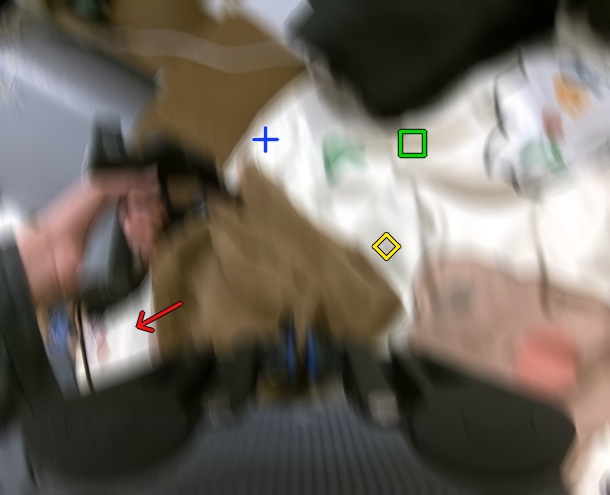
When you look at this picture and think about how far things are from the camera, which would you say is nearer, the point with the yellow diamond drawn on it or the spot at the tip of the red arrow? point with the yellow diamond drawn on it
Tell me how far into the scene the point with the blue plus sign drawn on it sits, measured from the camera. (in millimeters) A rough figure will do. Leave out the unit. 389
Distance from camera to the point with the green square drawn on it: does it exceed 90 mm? yes
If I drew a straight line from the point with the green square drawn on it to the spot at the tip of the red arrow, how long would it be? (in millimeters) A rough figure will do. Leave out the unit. 619
